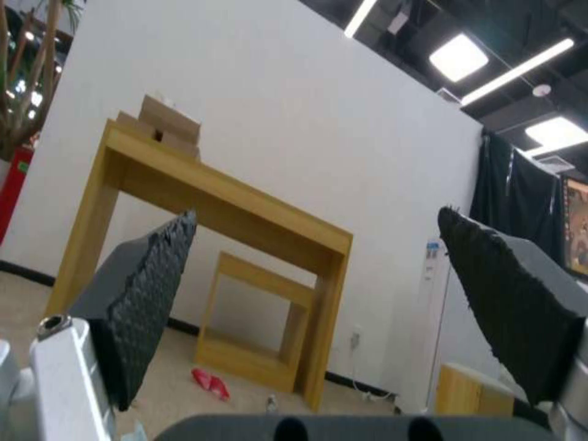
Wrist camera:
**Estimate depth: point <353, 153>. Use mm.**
Estimated at 2465 mm.

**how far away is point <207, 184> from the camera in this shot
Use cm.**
Maybe 154.1 cm.

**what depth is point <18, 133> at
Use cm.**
That's 209.1 cm.

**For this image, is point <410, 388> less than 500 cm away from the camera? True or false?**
True.

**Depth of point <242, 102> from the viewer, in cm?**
The depth is 222.6 cm.

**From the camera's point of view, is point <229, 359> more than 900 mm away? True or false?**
True.

